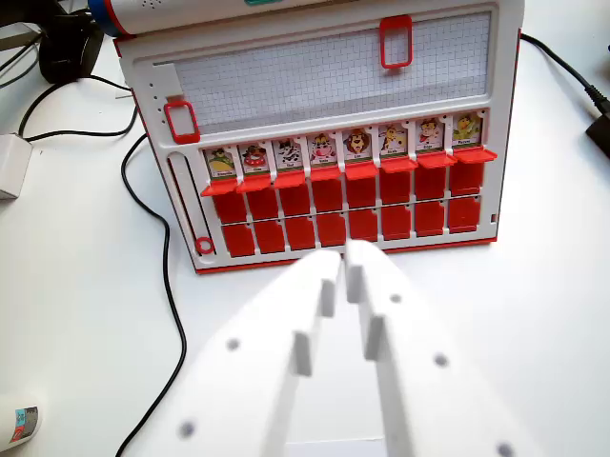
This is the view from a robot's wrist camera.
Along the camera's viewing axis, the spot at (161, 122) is 28cm out.
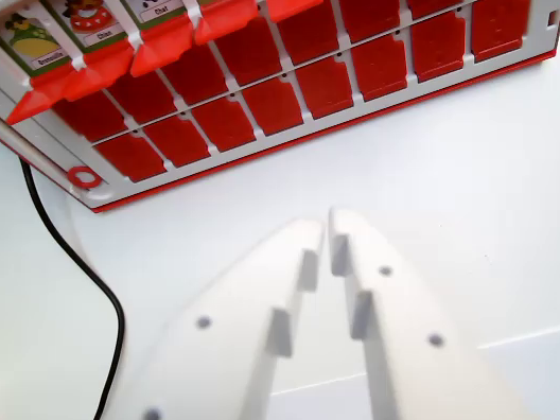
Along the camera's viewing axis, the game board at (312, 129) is 22cm out.
